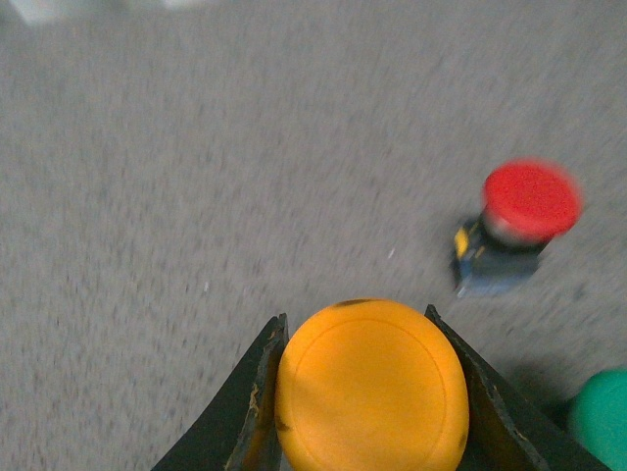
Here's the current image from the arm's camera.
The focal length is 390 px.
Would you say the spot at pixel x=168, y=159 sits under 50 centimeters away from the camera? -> Yes
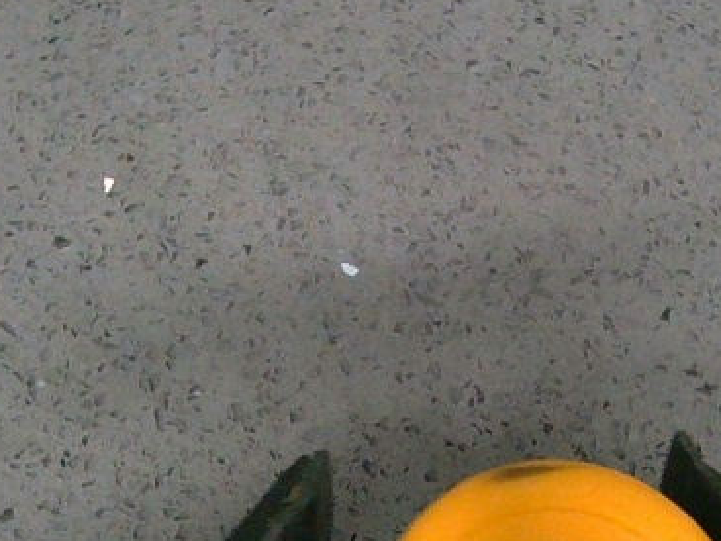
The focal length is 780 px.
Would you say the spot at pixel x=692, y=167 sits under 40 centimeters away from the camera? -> Yes
